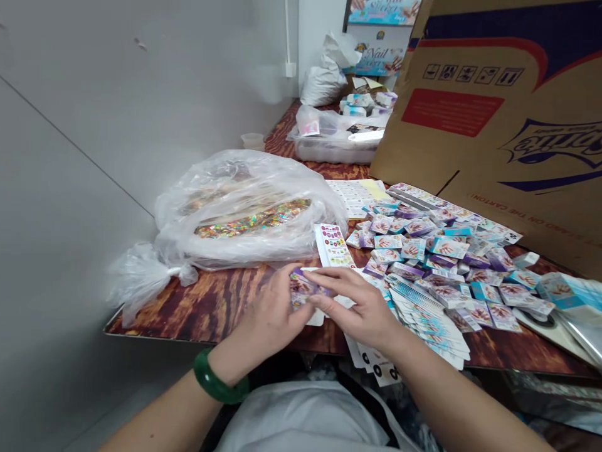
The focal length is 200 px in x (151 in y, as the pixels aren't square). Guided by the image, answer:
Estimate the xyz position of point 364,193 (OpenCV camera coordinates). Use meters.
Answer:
(0.214, -0.145, 0.653)

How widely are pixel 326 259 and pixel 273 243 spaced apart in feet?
0.42

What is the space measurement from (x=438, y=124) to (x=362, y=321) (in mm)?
621

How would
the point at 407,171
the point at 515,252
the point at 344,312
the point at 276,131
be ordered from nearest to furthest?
the point at 344,312, the point at 515,252, the point at 407,171, the point at 276,131

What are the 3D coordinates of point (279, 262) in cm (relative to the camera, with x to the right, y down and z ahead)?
(-5.0, 11.4, 46.0)

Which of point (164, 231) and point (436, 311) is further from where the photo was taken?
point (164, 231)

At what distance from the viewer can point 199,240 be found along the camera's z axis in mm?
432

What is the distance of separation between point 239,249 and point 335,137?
2.263 feet

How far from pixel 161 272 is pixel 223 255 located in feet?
0.39

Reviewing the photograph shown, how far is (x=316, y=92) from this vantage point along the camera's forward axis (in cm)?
157.7

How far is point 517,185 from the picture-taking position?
0.44 metres

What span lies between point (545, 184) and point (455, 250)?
0.29 meters

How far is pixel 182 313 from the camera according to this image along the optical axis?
37.5cm

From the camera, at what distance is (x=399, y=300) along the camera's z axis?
13.72 inches

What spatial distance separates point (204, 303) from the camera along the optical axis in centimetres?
38.8

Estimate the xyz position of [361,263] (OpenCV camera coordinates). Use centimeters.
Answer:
(14.2, 11.7, 46.0)

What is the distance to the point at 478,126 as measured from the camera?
42.4 centimetres

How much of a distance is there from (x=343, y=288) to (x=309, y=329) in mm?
192

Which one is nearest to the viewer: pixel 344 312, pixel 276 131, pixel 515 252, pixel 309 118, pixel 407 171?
pixel 344 312

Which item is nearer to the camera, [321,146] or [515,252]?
[515,252]

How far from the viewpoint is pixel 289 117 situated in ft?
4.55

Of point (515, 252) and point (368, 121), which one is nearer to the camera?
point (515, 252)

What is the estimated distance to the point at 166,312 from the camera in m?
0.38
